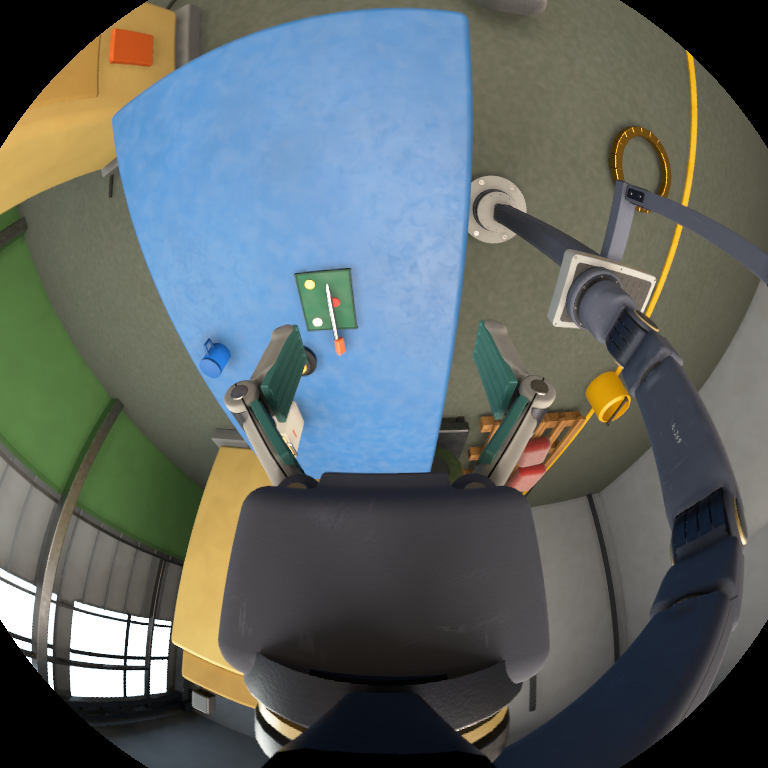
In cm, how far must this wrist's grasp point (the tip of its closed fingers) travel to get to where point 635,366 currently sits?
37.0

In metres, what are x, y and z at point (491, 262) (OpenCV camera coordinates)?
(0.587, -0.663, 1.302)

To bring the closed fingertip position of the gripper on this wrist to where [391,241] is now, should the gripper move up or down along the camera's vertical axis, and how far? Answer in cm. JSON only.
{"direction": "up", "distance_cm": 26.4}

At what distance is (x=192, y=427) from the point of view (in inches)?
101.47

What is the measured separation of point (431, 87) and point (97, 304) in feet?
9.357

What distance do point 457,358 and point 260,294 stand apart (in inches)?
57.51

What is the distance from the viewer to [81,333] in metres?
1.550

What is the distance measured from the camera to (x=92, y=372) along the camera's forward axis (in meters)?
1.966

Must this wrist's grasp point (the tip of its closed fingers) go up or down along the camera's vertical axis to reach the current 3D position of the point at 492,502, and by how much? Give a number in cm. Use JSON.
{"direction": "down", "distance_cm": 4.7}

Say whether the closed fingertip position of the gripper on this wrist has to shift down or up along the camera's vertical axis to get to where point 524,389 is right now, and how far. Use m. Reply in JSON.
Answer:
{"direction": "down", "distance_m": 0.023}

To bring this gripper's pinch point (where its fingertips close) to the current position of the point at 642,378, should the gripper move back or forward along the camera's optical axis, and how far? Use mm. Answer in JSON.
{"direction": "forward", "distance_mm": 109}

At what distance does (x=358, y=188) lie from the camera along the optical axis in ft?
1.358

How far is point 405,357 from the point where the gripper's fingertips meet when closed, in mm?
580

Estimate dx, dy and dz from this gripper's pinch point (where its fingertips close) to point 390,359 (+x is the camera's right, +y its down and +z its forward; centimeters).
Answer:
(1.5, -4.4, 58.1)

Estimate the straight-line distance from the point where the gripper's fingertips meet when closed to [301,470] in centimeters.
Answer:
7.6

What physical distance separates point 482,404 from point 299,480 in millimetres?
2236

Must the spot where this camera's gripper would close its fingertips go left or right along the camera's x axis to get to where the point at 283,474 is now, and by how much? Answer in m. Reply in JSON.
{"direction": "left", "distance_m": 0.035}

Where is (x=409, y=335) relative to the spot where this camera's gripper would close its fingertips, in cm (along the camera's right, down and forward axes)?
(6.0, -9.8, 52.4)

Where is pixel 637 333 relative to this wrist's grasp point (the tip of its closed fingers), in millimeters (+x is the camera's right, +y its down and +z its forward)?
(363, -52, 131)

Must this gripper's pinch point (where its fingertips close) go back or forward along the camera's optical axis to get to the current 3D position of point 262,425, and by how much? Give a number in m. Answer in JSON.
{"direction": "back", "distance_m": 0.049}
